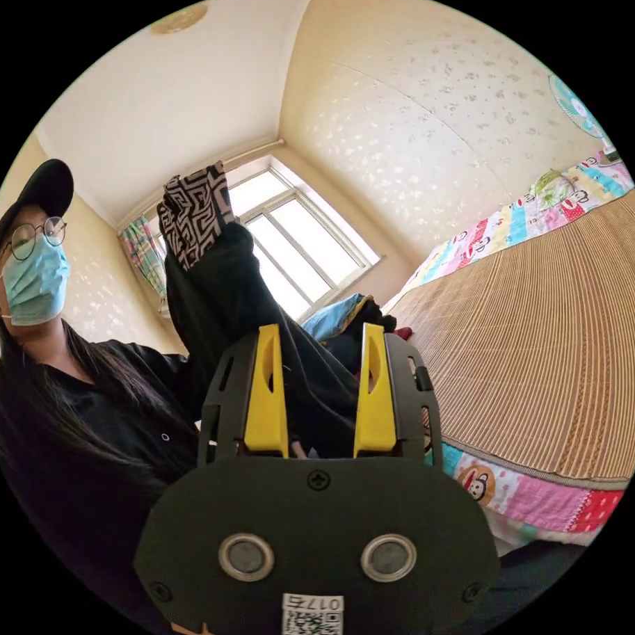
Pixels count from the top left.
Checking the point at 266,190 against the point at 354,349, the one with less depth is the point at 354,349.
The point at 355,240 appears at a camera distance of 2.21 meters.
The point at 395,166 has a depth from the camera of 1.43 meters.
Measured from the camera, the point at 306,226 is 2.28 meters away.
